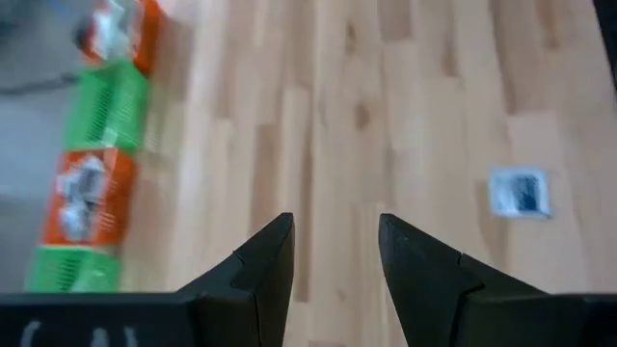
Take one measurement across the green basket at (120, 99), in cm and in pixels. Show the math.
Actual size ≈ 11.7 cm
Edges: (76, 103), (144, 110)
Size in the image = sqrt((144 - 76)^2 + (110 - 103)^2) = 68 px
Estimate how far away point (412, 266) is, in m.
0.079
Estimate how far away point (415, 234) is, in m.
0.085
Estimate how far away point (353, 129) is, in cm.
39.1
